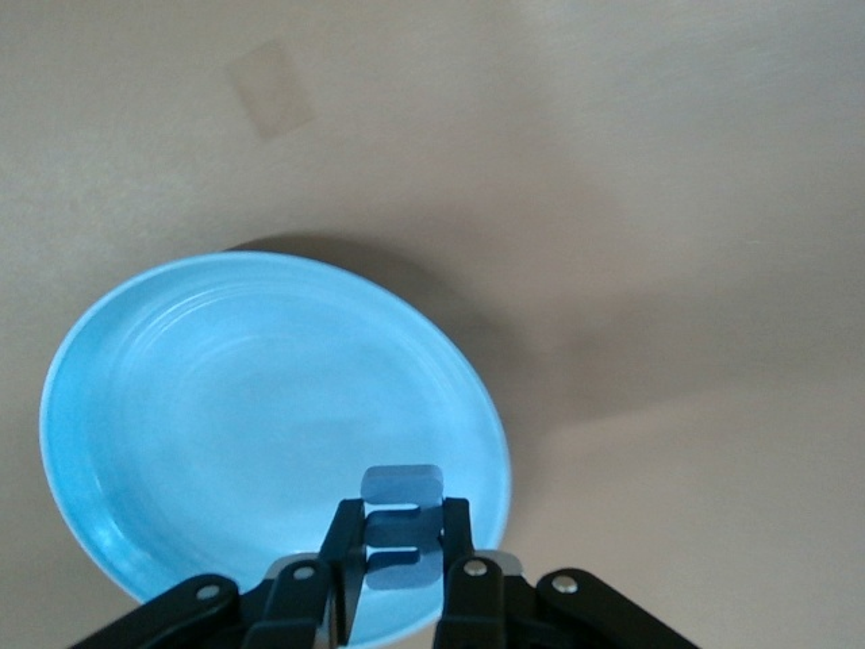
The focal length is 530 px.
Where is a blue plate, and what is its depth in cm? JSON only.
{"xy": [223, 398], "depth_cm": 22.9}
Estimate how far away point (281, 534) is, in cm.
25.2
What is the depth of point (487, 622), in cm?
9.2
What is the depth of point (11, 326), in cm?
22.9
